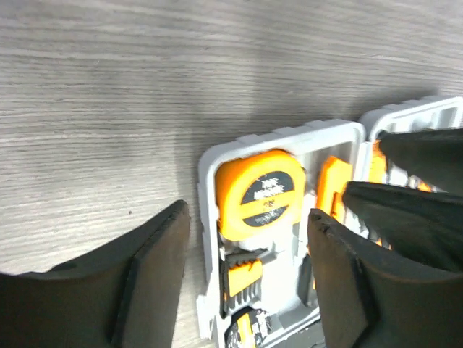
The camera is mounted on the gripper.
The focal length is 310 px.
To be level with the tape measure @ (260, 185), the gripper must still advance 0.031 metres.
